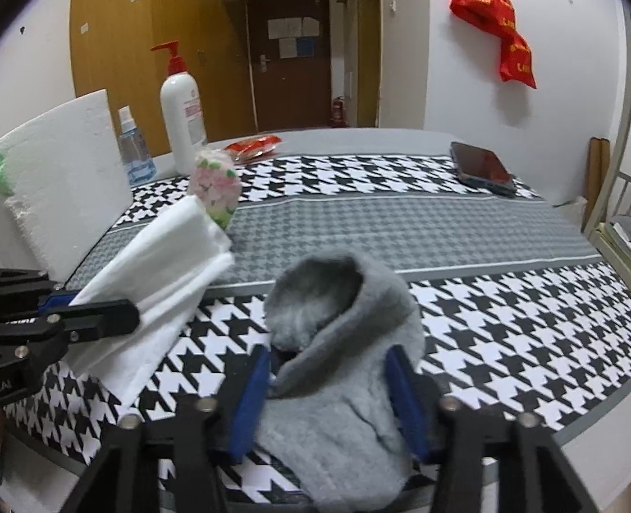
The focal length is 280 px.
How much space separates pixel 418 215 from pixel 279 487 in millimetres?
219

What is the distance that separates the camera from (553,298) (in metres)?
0.142

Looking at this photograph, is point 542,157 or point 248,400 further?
point 542,157

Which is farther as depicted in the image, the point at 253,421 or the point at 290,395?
the point at 290,395

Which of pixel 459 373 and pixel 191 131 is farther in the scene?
pixel 191 131

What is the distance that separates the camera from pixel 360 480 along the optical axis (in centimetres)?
7.4

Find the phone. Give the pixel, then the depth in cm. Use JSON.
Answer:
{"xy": [482, 169], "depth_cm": 29.0}

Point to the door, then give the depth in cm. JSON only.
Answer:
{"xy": [291, 58], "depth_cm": 292.0}

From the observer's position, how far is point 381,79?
162.0 cm

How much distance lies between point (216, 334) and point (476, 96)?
1.453 meters

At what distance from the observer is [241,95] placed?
264.6cm

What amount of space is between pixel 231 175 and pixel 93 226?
0.196 metres

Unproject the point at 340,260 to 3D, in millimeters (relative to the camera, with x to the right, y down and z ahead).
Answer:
(10, 1, 113)

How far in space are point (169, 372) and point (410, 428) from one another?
12.1 cm

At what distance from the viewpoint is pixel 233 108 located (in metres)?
2.363

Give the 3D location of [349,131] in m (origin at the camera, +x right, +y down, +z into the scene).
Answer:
(0.058, -0.220, 0.449)

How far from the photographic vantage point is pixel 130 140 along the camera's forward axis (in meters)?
0.324

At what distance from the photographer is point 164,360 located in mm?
129

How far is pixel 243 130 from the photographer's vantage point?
2820mm
